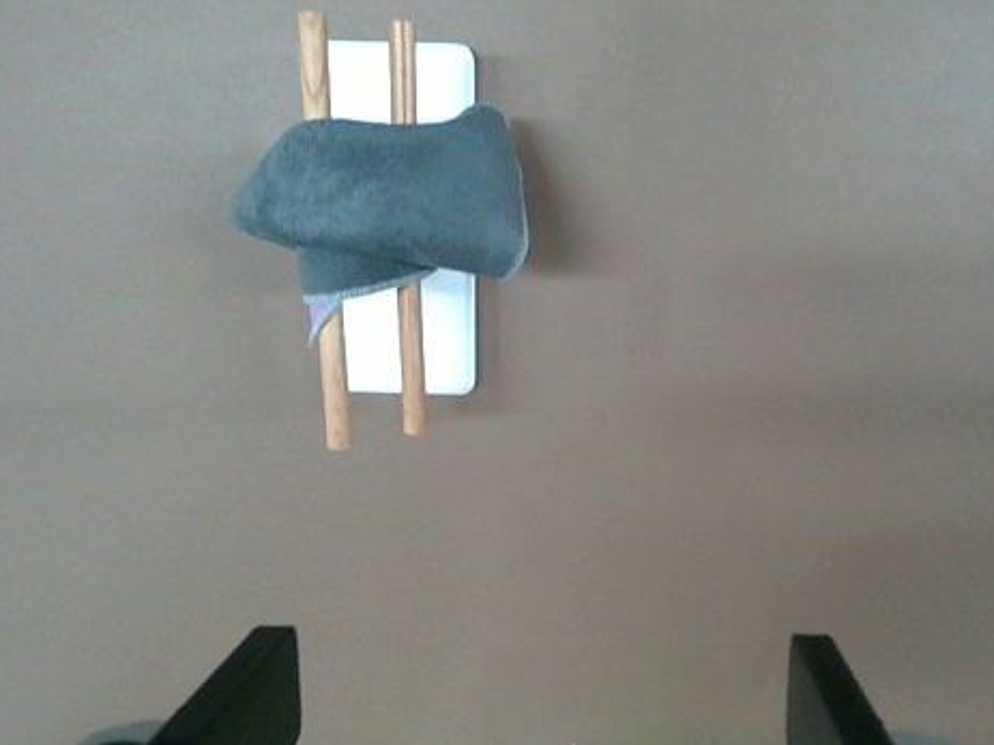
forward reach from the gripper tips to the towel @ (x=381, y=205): 290 mm
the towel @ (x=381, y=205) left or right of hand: Left
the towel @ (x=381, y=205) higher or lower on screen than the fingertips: Higher
